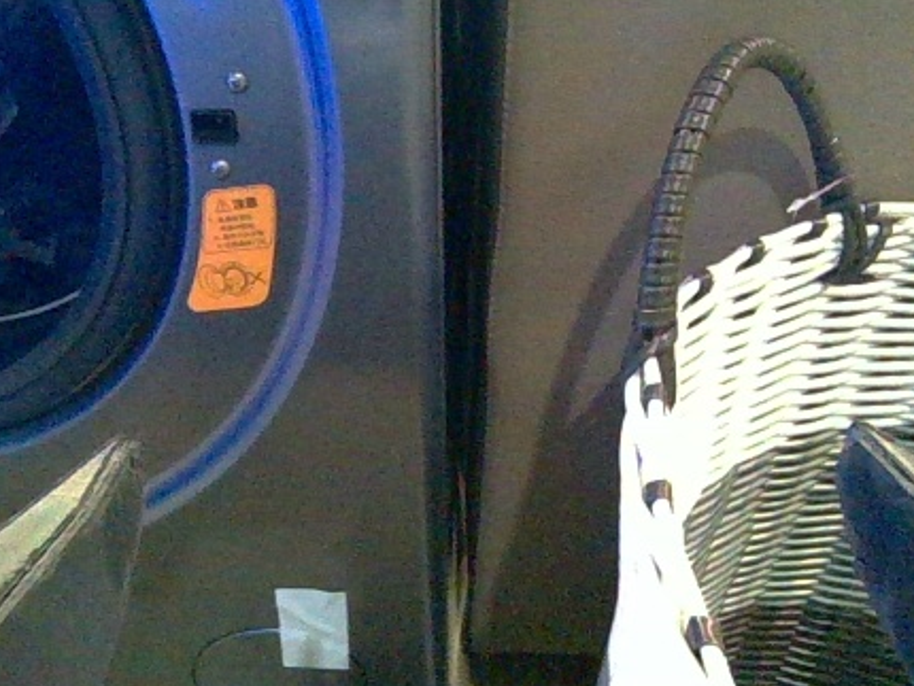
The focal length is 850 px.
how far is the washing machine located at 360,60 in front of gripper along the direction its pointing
22.8cm

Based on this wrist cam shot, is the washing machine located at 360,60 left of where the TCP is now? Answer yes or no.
Yes

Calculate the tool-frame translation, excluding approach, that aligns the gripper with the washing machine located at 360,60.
Left: 2.3cm / down: 2.2cm

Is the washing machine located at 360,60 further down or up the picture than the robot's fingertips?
Up

